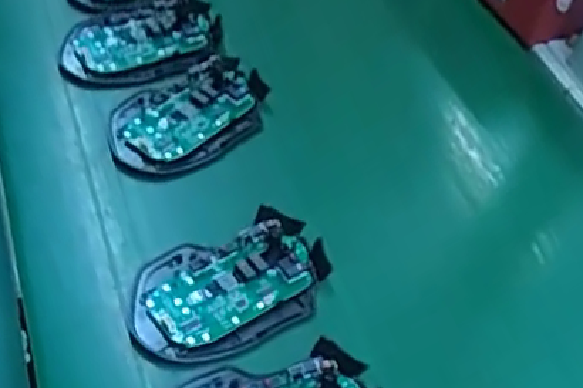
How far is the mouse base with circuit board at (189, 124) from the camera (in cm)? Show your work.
Edges: (113, 159), (267, 84)
Physical size ≈ 11.2 cm
Apparent size = √((267 − 113)² + (159 − 84)²) = 171 px
Focal length ≈ 800 px
Depth = focal length × physical size / apparent size = 800 × 11.2 / 171 = 52.4 cm
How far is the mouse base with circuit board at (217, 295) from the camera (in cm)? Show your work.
Edges: (129, 336), (322, 242)
Physical size ≈ 11.7 cm
Apparent size = √((322 − 129)² + (336 − 242)²) = 215 px
Depth = focal length × physical size / apparent size = 800 × 11.7 / 215 = 43.5 cm
